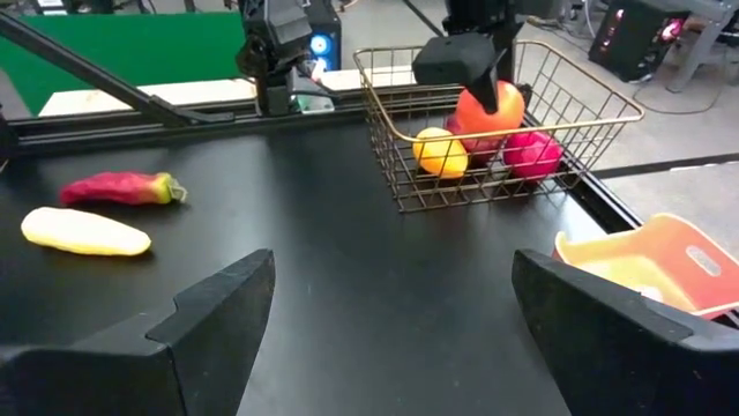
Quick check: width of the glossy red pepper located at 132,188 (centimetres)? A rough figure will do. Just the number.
3
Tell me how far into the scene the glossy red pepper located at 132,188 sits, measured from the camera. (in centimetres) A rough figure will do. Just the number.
42
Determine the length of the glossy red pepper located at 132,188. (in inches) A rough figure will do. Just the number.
5
